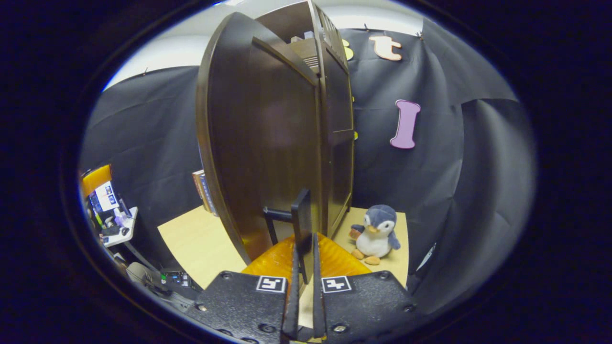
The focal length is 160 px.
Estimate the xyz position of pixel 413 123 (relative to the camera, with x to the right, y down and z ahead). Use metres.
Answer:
(0.564, -0.319, 0.618)

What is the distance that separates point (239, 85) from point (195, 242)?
0.74 metres

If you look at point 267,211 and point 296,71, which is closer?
point 267,211

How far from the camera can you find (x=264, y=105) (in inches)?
5.37

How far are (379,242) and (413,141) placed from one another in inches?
24.55

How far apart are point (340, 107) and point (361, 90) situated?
43.4 centimetres

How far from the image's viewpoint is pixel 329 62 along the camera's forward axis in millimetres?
296

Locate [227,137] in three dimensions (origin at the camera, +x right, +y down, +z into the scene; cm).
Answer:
(-6.0, -3.3, 10.0)

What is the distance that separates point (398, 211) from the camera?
79.9 cm

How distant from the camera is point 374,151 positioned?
2.467ft

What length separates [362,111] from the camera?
0.70 meters

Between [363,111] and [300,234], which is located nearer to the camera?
[300,234]

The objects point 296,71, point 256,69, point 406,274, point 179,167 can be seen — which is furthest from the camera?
point 179,167

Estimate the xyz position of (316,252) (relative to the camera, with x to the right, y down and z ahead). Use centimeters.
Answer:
(0.7, 6.9, 10.6)

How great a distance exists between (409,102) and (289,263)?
0.90 m

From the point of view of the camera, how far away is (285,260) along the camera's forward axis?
3.71 inches

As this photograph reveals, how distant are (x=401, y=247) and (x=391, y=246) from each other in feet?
0.45

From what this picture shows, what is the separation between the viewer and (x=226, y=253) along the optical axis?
0.46m

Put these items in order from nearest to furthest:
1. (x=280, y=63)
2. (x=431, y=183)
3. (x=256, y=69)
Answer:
(x=256, y=69) < (x=280, y=63) < (x=431, y=183)

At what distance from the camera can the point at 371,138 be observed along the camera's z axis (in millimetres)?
732

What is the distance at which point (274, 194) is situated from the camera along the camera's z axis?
0.557 feet

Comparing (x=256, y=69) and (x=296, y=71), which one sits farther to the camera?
(x=296, y=71)

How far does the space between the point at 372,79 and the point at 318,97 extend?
615 millimetres
